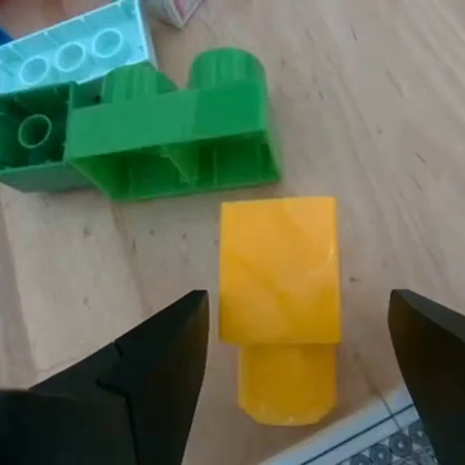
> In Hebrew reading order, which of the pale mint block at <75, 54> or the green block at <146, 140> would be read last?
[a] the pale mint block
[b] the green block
a
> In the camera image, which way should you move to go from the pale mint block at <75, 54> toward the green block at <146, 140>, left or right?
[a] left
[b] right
b
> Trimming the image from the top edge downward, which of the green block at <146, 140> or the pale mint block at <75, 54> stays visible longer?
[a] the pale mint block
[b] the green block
b
